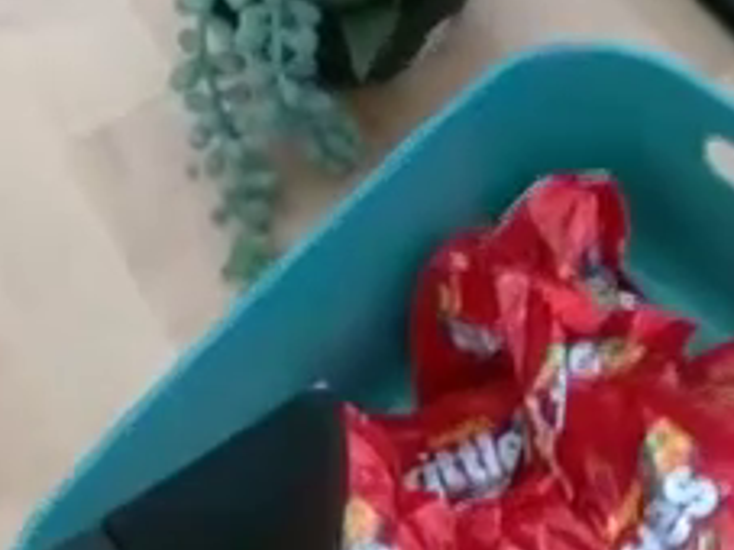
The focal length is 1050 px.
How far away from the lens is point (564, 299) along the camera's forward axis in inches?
9.49

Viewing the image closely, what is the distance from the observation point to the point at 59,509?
23.3 cm

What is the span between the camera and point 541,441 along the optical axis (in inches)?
9.42

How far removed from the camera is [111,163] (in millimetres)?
361

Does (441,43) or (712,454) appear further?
(441,43)

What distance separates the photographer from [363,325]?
280mm

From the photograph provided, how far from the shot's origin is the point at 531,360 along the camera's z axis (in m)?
0.242

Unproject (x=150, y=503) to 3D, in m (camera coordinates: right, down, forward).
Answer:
(-0.015, 0.016, 0.079)

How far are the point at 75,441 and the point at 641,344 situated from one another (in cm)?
17.5

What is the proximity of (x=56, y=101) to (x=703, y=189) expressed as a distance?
225 millimetres

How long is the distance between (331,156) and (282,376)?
91mm

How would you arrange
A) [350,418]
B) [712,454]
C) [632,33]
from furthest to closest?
1. [632,33]
2. [350,418]
3. [712,454]

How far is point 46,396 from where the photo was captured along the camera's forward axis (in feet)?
1.085

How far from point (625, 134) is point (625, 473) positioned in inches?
3.76

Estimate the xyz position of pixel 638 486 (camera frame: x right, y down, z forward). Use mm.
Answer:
(61, 47, 228)

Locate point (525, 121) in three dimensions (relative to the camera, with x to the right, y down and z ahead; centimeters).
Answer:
(4.3, -4.1, 27.4)

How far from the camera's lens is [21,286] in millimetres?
348

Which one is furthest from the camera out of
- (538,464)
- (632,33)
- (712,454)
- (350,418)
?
(632,33)

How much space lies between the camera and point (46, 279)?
1.137ft

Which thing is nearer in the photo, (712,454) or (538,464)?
(712,454)

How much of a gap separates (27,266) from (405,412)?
0.443 feet
